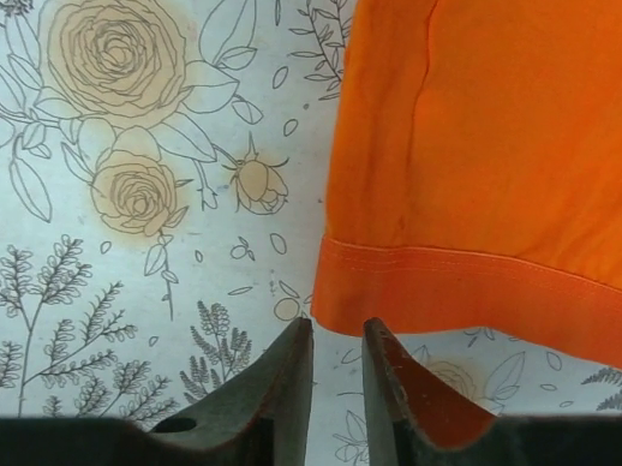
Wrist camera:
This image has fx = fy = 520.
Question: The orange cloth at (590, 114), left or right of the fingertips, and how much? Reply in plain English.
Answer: The lateral shift required before the jaws line up with the orange cloth is 8.7 cm to the right.

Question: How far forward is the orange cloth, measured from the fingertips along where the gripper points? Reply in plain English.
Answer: Counting only the direction the gripper points, the orange cloth is ahead of the jaw tips by 7.1 cm.

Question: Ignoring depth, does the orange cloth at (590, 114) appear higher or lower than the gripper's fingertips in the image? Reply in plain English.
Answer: The orange cloth at (590, 114) is higher in the image.

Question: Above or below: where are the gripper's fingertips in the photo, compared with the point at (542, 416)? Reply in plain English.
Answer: The gripper's fingertips appear above the point at (542, 416) in the photo.

